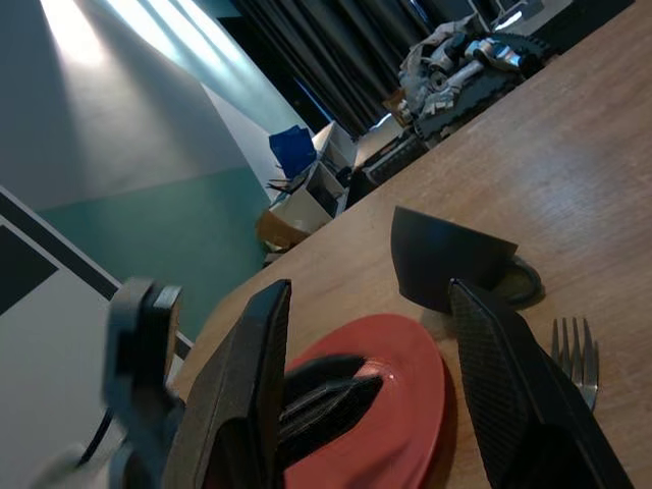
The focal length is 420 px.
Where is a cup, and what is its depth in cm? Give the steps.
Position in the image: (444, 261)
Edges: (391, 250), (538, 295)
Apparent size = sqrt((538 - 391)^2 + (295 - 250)^2) = 154 px
Physical size: about 10.2 cm
Distance = focal length * physical size / apparent size = 420 * 10.2 / 154 = 27.8 cm
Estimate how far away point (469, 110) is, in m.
1.42
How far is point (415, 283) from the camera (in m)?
0.29
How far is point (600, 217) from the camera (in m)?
0.28
